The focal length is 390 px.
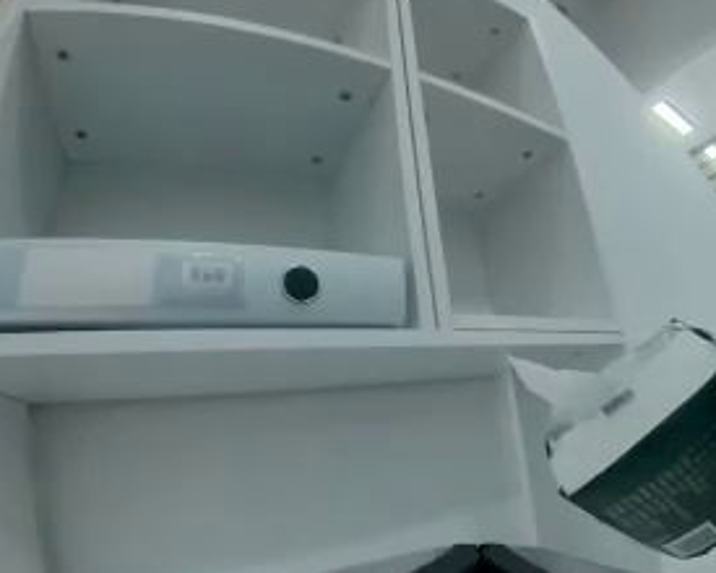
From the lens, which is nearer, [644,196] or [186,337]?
[186,337]

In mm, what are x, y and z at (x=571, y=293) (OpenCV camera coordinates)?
(299, 2, 503)

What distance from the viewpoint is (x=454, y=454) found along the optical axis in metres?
0.552

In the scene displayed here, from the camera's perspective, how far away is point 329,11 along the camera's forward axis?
656 millimetres

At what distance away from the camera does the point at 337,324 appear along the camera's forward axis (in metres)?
0.305

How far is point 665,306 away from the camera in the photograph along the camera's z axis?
0.909m

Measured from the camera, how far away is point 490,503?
21.19 inches

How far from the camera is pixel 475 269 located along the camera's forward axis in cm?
69.1

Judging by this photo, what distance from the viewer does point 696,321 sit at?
0.977 m

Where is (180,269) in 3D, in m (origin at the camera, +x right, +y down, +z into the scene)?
(-0.121, -0.013, 0.276)

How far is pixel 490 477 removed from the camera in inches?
21.90

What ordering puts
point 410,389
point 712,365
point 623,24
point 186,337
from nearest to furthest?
point 712,365 → point 186,337 → point 410,389 → point 623,24

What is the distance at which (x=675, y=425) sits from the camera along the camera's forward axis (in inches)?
4.64

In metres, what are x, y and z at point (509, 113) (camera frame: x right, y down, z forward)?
(0.190, -0.240, 0.492)

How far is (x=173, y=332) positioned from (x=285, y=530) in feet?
1.058

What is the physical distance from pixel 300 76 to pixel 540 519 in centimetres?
73.4

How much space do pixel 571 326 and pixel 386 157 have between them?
279 millimetres

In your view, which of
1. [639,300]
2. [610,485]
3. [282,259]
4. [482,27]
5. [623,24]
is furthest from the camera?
[623,24]

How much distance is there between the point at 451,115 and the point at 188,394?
0.474 meters

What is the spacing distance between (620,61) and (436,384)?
5013 millimetres

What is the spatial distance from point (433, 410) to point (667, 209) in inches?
50.72

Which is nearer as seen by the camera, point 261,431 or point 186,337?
point 186,337

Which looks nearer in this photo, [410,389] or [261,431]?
[261,431]
